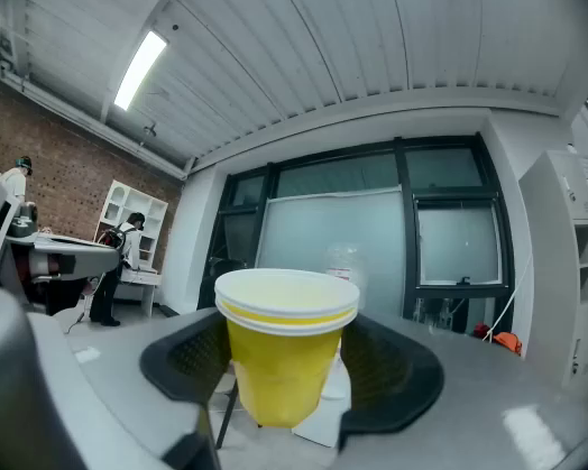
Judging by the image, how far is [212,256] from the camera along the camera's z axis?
8.130 ft

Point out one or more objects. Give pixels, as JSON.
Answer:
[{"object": "cup", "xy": [287, 326]}]

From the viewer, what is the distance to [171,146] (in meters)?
2.458

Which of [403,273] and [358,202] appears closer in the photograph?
[403,273]

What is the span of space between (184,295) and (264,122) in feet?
8.720

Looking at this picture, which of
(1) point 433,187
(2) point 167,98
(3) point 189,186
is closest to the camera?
(1) point 433,187

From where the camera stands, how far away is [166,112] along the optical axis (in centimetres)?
171.0

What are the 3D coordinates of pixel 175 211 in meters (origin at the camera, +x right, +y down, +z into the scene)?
(-2.357, -0.455, 2.938)

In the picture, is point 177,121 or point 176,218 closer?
point 177,121

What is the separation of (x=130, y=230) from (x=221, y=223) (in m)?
1.330

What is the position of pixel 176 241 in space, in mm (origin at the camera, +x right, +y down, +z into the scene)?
(-2049, 134, 2609)

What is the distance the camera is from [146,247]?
2401 mm

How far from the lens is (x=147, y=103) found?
4.922 feet

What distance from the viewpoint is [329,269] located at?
40.23 inches

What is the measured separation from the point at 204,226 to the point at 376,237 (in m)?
2.350

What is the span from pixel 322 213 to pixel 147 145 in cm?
348.4

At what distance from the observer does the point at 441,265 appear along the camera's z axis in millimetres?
1190

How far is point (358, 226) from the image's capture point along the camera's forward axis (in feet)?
5.394
